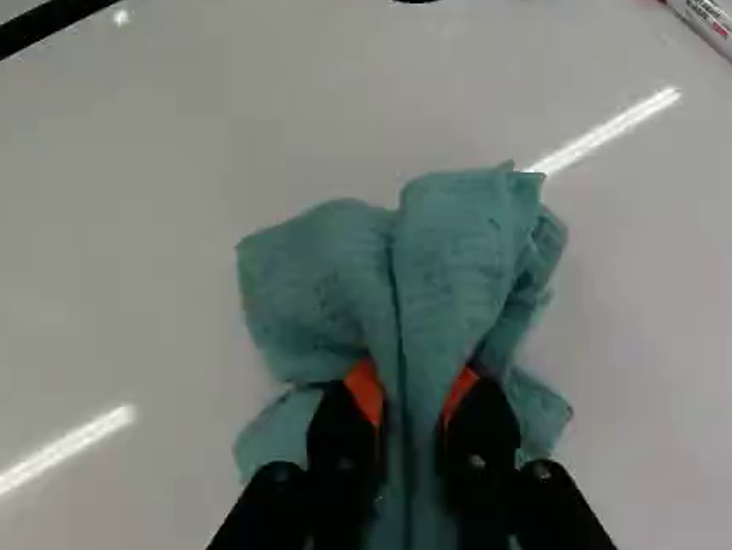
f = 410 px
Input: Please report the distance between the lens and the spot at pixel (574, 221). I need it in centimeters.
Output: 22.8
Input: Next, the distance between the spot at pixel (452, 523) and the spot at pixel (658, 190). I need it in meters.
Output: 0.224
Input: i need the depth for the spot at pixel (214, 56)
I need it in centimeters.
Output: 30.4
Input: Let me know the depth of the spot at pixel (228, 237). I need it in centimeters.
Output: 25.1
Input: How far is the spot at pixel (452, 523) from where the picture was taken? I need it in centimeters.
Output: 11.3
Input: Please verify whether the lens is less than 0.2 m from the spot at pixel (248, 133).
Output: No
